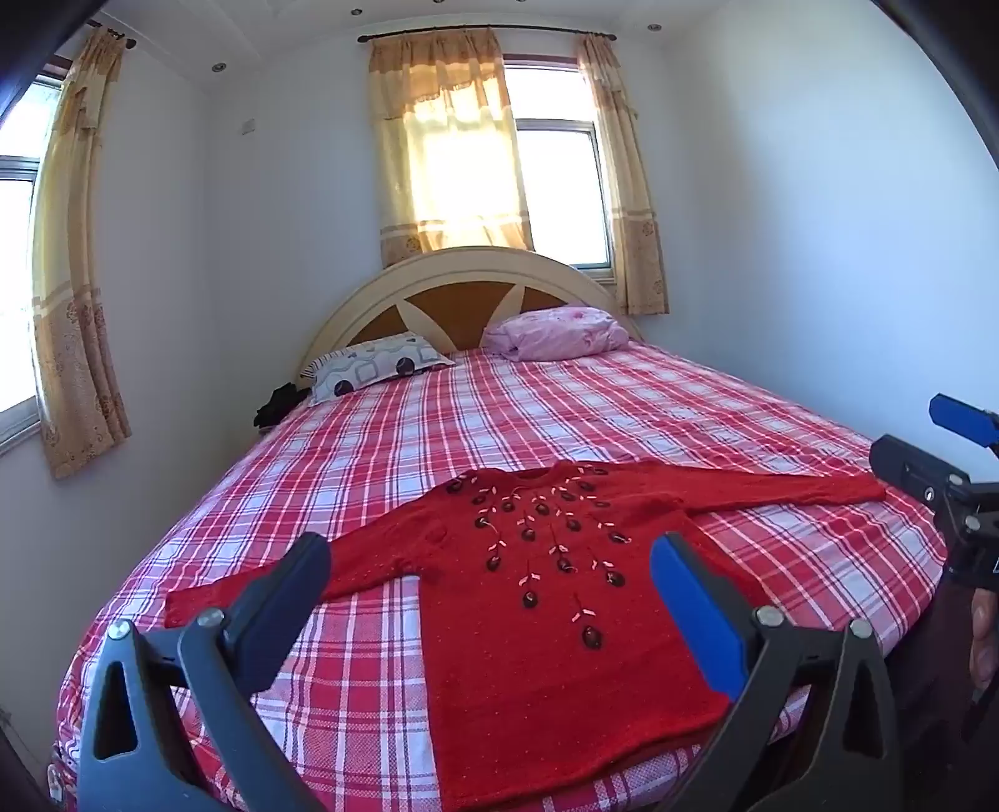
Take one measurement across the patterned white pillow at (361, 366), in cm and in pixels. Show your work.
Actual span: about 50.3 cm
Opposite edges: (311, 381), (433, 346)
Apparent span = sqrt((433 - 311)^2 + (381 - 346)^2) = 127 px
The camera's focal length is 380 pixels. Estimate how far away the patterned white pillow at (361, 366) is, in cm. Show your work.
Depth = focal length * actual span / apparent span = 380 * 50.3 / 127 = 150.5 cm
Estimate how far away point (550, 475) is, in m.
0.61
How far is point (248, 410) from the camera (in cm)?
187.0
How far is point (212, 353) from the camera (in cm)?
163.2
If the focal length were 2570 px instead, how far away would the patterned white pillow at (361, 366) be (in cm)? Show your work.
Depth = focal length * actual span / apparent span = 2570 * 50.3 / 127 = 1017.9 cm
